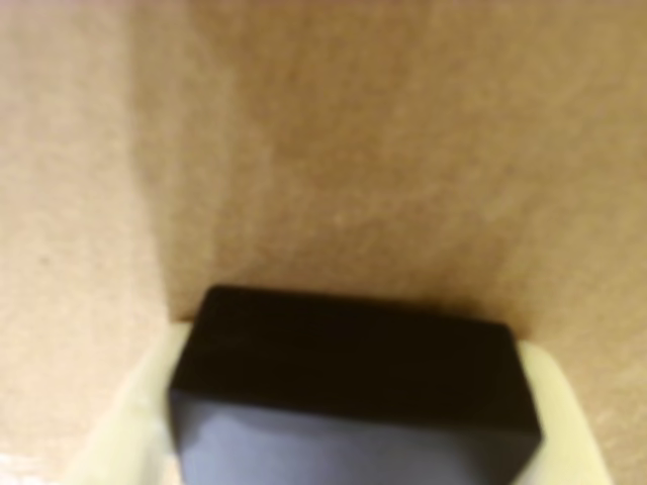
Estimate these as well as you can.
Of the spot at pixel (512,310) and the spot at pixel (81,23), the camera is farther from the spot at pixel (512,310).
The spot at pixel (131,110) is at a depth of 7.9 cm.
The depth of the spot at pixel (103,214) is 8.8 cm.
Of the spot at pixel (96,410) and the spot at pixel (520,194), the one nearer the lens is the spot at pixel (520,194).
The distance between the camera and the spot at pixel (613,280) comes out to 9.6 cm.
